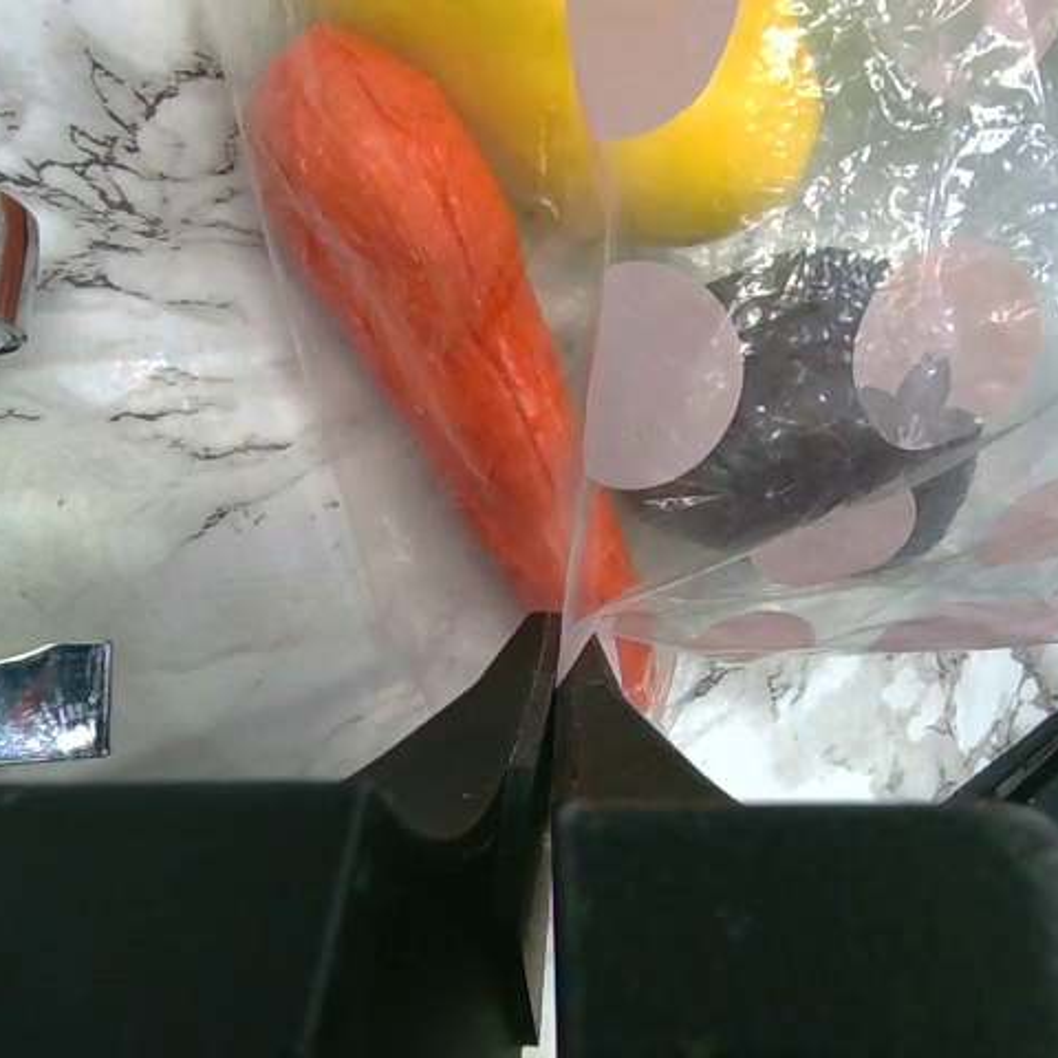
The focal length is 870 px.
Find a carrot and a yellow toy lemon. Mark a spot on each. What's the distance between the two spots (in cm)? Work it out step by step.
Carrot: pixel (382, 199), depth: about 13.6 cm
Yellow toy lemon: pixel (686, 181), depth: about 14.0 cm
Difference in the image plane: about 4.9 cm
Depth difference = 14.0 - 13.6 = 0.4 cm
Distance = sqrt(difference in the image plane^2 + depth difference^2) = sqrt(4.9^2 + 0.4^2) = 4.9 cm
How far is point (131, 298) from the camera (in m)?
0.14
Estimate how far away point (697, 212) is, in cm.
14.2
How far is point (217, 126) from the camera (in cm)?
15.1
